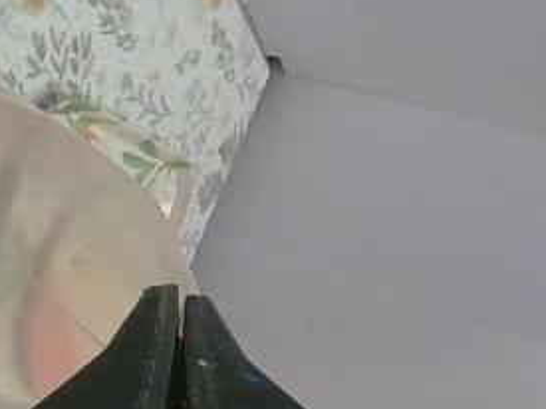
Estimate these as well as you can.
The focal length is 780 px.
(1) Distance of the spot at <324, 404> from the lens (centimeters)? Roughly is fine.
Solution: 90 cm
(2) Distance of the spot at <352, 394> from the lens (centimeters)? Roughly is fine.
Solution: 90 cm
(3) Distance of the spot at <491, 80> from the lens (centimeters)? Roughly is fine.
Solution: 87 cm
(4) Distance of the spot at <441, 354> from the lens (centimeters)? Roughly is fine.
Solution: 90 cm
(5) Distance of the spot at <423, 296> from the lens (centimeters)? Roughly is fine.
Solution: 92 cm
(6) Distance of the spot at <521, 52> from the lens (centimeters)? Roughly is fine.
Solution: 80 cm
